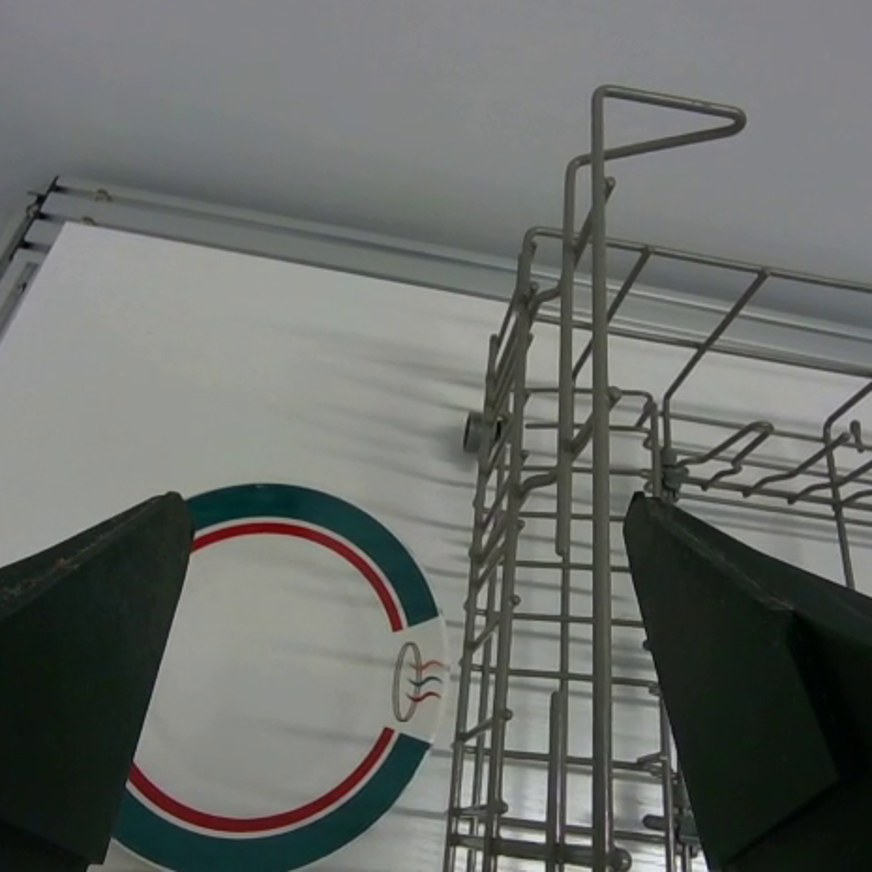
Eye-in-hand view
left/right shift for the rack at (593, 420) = 5.9 cm right
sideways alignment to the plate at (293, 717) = 6.8 cm left
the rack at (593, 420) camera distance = 24.0 cm
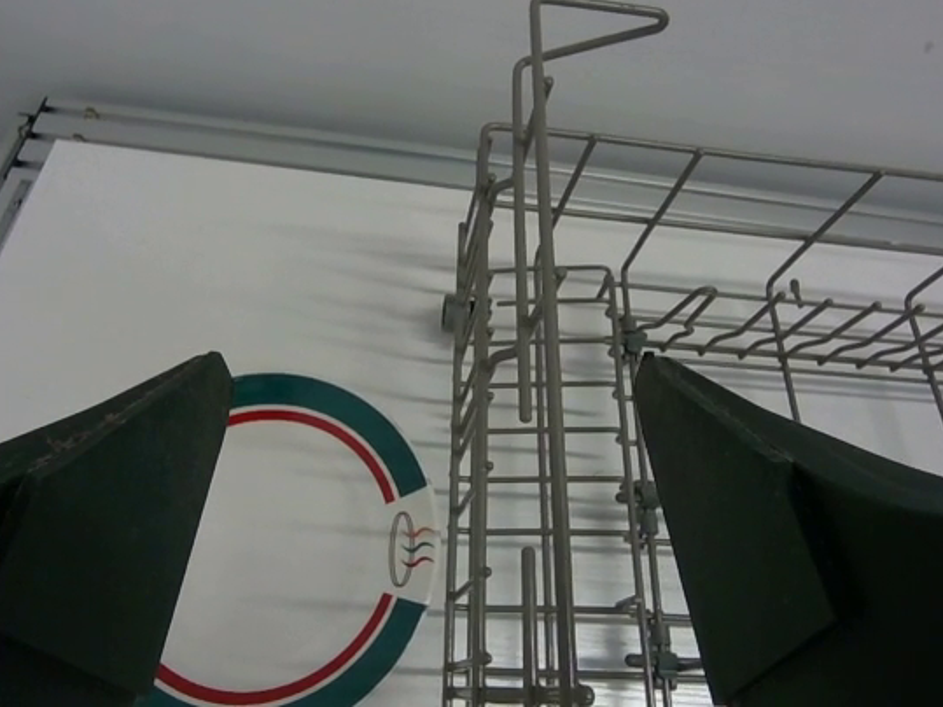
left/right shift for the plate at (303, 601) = 8.0 cm left
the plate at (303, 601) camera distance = 37.8 cm
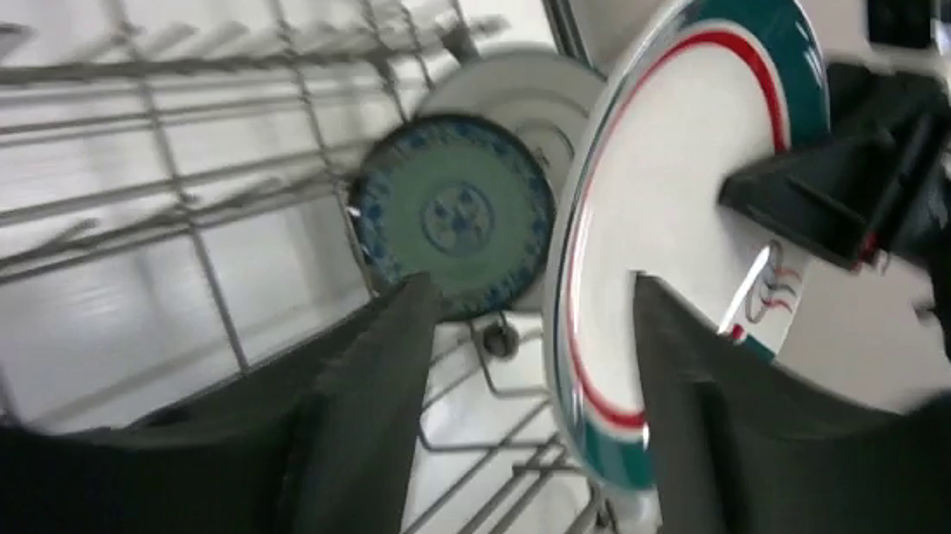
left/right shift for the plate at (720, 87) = 7.2 cm right
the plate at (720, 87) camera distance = 27.3 cm
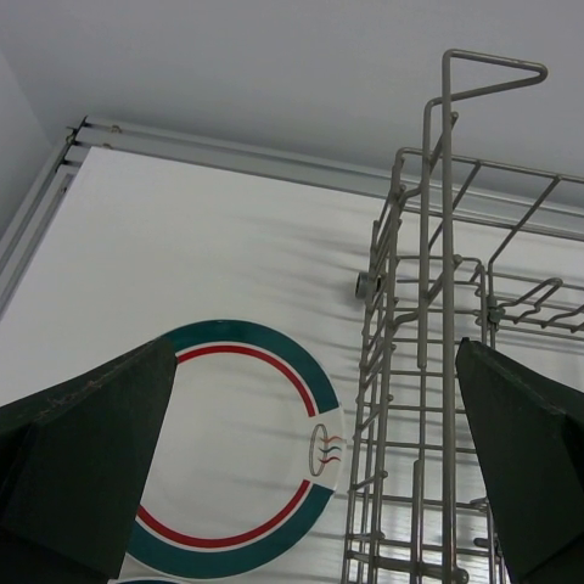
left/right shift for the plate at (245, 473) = 6.4 cm left
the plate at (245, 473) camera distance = 37.8 cm
